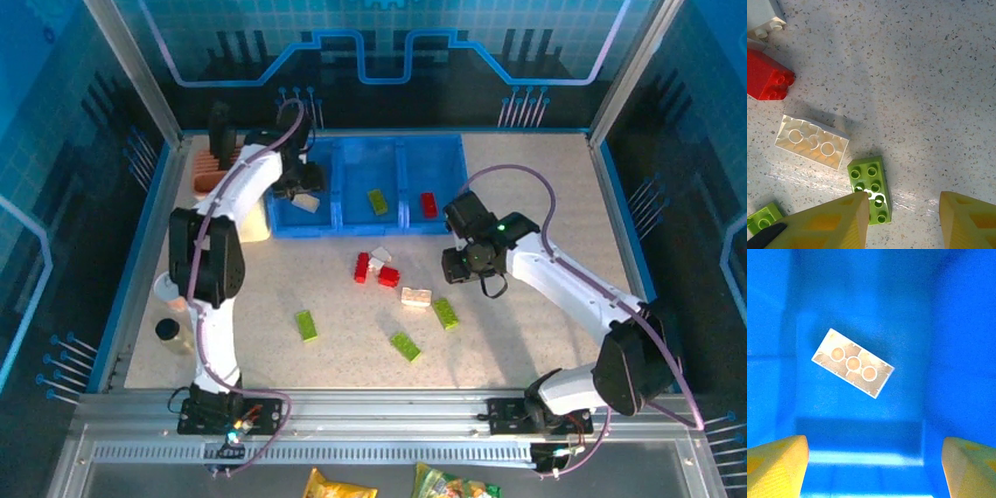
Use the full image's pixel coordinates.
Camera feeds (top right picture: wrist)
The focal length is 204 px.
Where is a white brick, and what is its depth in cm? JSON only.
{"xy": [757, 14], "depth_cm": 17.8}
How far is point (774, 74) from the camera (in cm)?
17.1
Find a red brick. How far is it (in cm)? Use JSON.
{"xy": [760, 72], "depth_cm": 16.9}
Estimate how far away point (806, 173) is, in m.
0.213
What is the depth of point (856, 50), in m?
0.196
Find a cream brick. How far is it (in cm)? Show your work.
Position in the image: (812, 141)
Edge pixels: (779, 127), (844, 153)
Size in the image = sqrt((844 - 779)**2 + (153 - 127)**2) = 70 px
Actual size ~ 6.4 cm
Distance from the camera = focal length * actual size / size in the image = 204 * 6.4 / 70 = 18.7 cm
